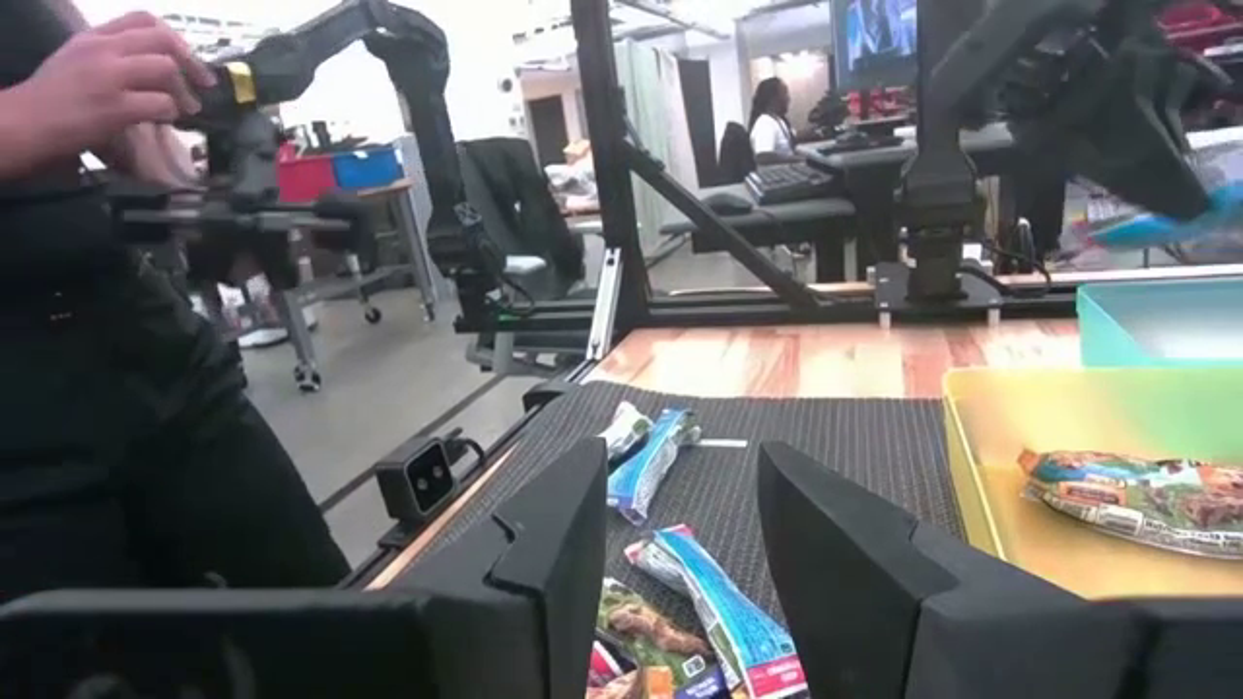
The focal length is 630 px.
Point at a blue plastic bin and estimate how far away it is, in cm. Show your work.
Position in the image: (369, 167)
Edges: (336, 173), (399, 164)
Size in pixels = √((399 - 336)² + (173 - 164)²) = 64 px
Physical size ≈ 34.7 cm
Depth = focal length × physical size / size in pixels = 630 × 34.7 / 64 = 341.6 cm
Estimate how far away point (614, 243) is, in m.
0.789
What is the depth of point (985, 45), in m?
0.294
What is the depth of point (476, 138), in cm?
198.2
